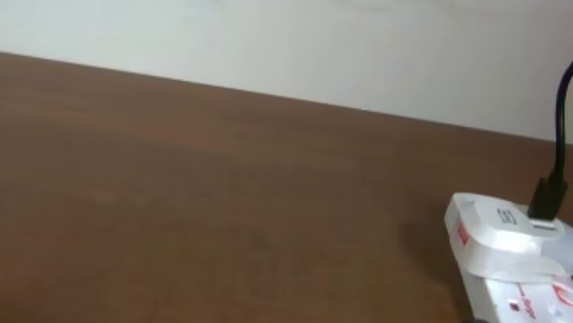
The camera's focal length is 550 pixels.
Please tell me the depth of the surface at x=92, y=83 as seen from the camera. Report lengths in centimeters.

57.9 centimeters

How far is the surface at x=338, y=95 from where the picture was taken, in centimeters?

62.6 centimeters

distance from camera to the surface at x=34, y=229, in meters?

0.360 meters

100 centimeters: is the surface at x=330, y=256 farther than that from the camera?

Nope

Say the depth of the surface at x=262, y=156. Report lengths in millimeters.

507 millimeters

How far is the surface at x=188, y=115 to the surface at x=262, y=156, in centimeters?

10.0 centimeters

